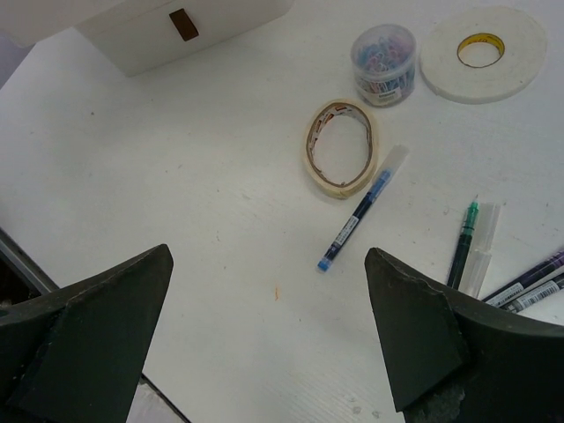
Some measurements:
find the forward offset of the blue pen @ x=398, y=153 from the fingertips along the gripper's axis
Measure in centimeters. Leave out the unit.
18.1

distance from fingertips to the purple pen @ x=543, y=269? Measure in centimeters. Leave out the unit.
23.9

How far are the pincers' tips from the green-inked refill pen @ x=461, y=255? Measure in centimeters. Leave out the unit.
20.8

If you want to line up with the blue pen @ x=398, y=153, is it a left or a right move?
right

